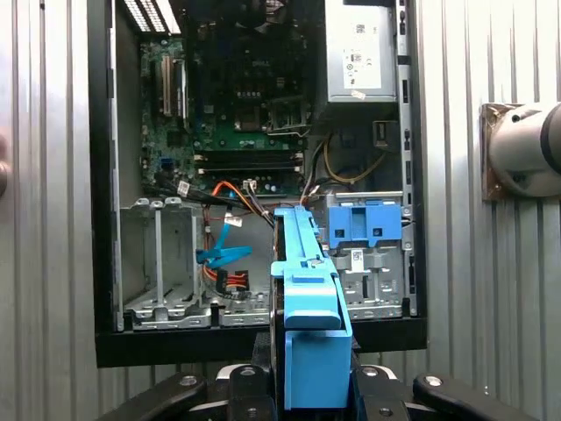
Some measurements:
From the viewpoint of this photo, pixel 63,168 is 21 inches away.
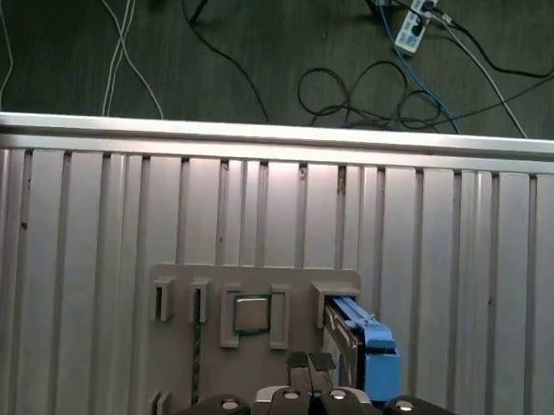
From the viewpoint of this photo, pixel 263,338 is 14 inches away.
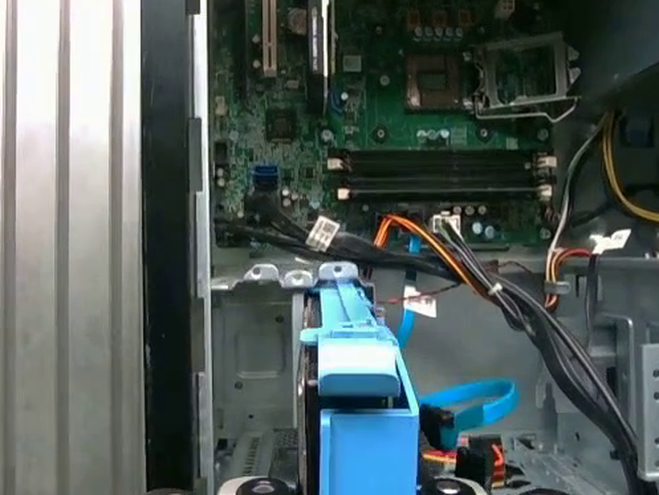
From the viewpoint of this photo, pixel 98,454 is 15 inches away.
